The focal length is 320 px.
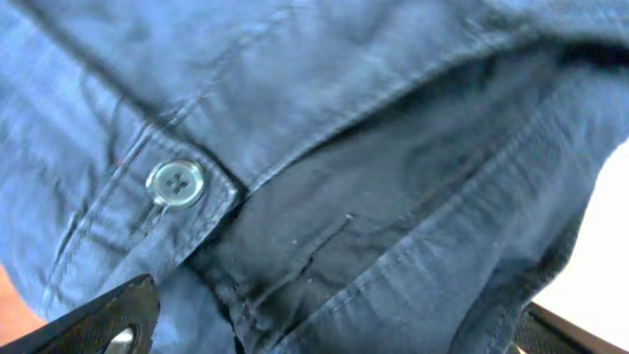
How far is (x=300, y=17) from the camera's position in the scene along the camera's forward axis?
0.15 meters

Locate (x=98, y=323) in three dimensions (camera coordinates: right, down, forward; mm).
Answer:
(-48, 32, 69)

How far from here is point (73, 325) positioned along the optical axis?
63 mm

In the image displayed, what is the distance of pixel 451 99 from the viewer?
0.491ft

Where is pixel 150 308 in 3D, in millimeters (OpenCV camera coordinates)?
(-48, 38, 91)

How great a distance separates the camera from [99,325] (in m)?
0.07

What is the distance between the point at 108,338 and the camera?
7.3 cm

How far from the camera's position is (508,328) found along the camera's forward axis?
3.04 inches

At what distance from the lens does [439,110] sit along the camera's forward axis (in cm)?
14.9

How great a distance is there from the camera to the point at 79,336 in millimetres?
64

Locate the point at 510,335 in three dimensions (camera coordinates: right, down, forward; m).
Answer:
(0.048, 0.039, 0.078)

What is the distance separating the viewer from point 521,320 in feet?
0.24
